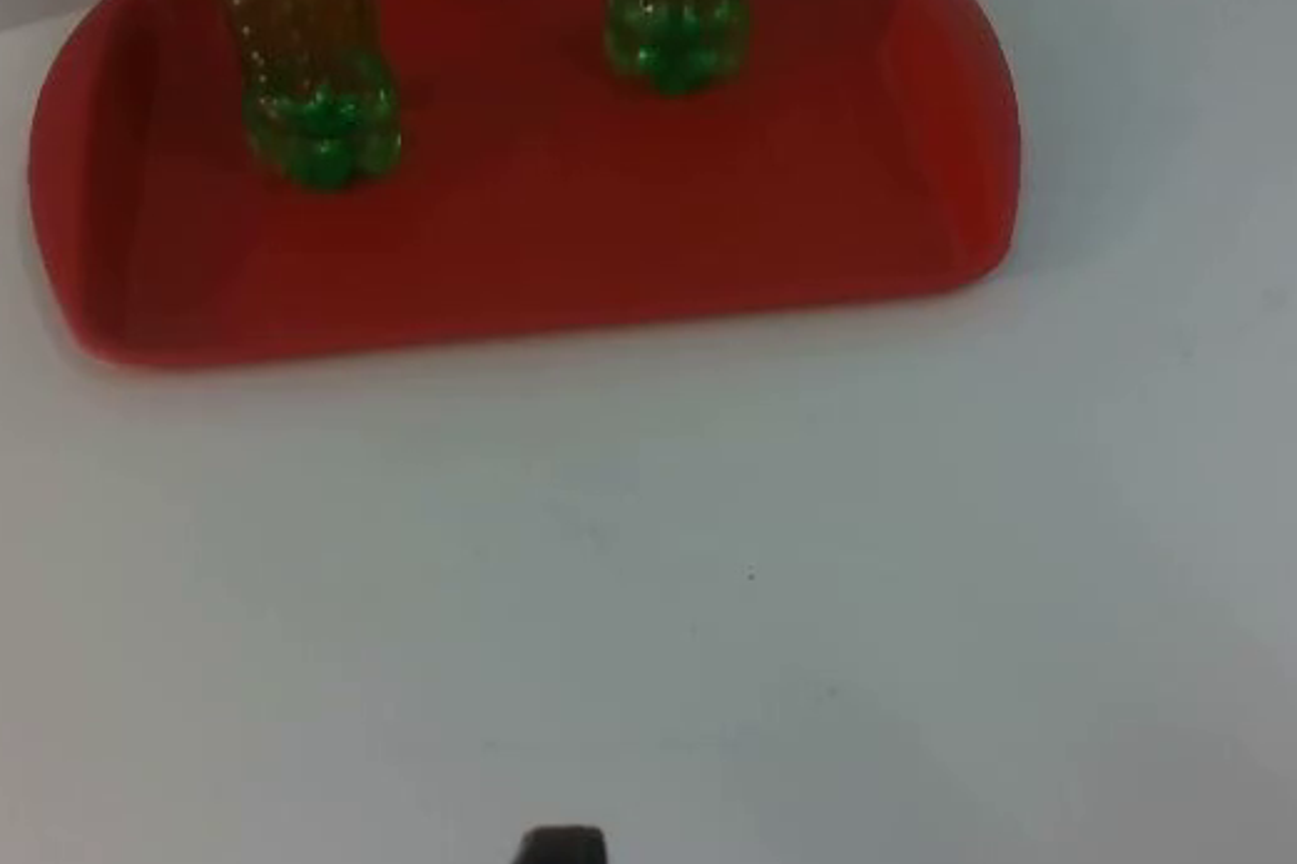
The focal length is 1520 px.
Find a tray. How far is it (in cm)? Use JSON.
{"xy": [558, 197], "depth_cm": 60.6}
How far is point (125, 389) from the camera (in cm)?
54.5
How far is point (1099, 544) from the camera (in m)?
0.497
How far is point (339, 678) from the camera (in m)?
0.465
